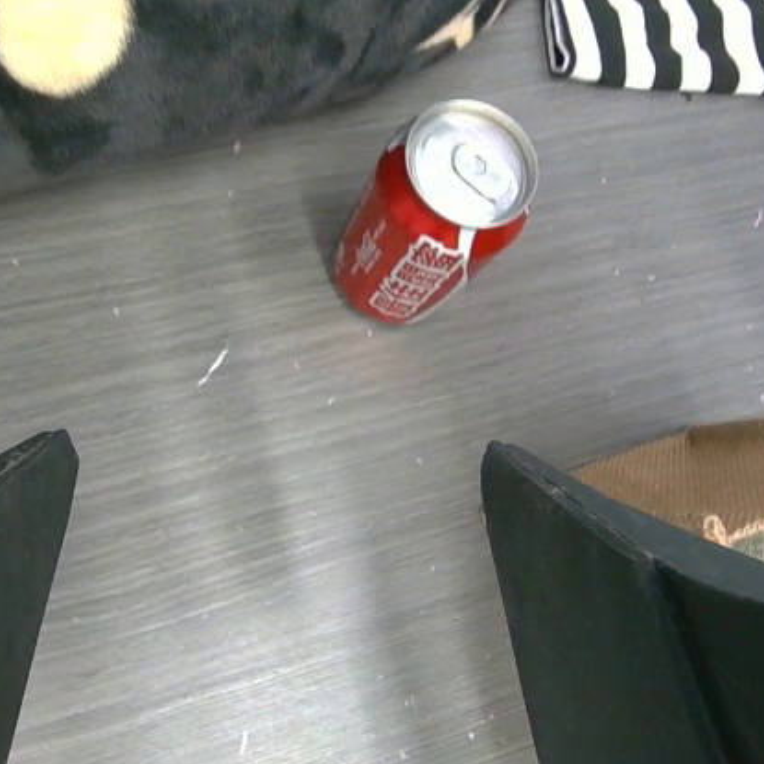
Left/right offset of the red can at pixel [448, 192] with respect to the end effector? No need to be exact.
6 centimetres to the right
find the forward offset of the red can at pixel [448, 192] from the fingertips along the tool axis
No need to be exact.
14 centimetres
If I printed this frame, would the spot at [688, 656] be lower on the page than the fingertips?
yes
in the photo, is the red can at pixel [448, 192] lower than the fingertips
no
